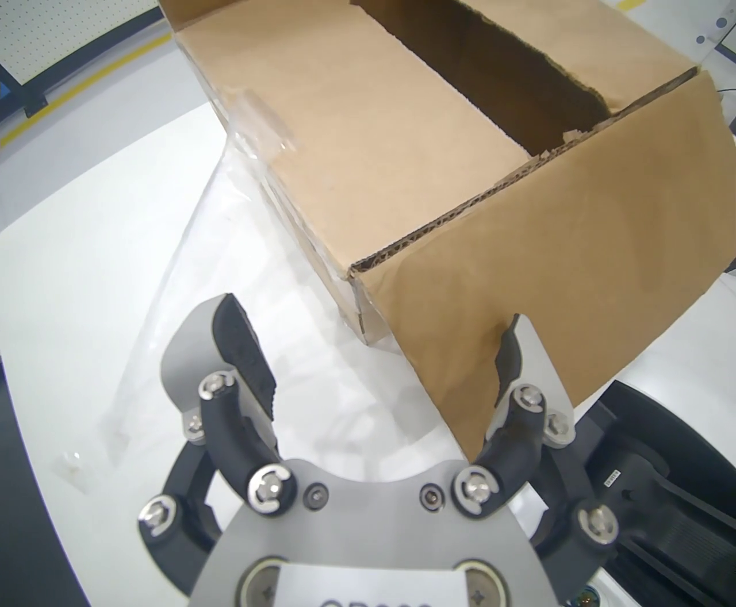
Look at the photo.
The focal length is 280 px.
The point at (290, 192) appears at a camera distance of 13 cm.
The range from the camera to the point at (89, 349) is 27 cm.
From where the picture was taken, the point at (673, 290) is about 15 cm away.
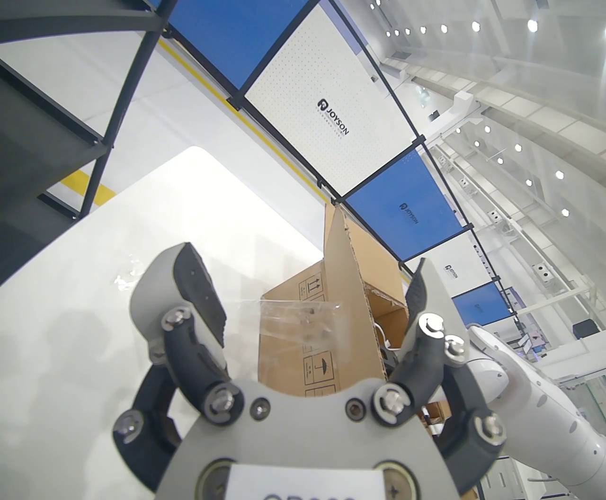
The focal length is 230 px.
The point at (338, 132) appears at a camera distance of 230 cm.
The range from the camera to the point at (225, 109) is 205 cm.
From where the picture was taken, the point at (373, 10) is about 517 cm away.
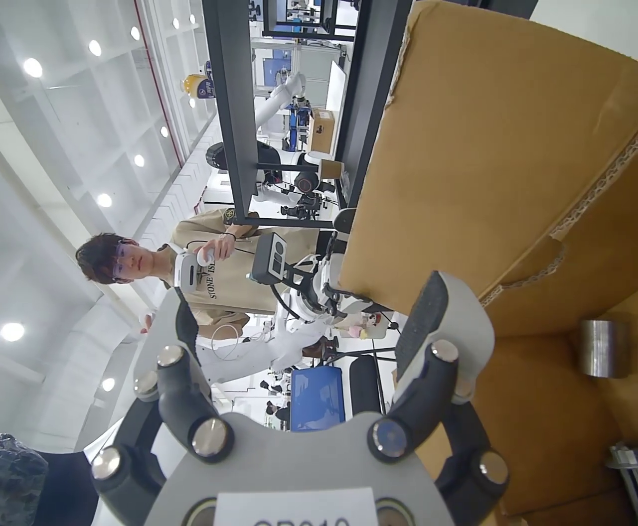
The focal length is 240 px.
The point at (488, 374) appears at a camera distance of 22 cm.
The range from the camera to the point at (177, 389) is 7 cm.
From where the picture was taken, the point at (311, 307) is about 38 cm away.
